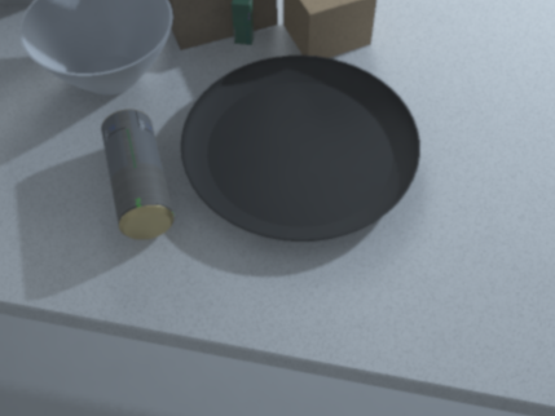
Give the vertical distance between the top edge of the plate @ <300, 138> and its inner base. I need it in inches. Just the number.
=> 0.7
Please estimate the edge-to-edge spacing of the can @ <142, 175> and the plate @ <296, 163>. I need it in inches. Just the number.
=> 0.8
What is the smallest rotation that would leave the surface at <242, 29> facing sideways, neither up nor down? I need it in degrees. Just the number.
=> 0
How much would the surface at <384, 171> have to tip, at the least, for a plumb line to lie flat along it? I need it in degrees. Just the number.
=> 88
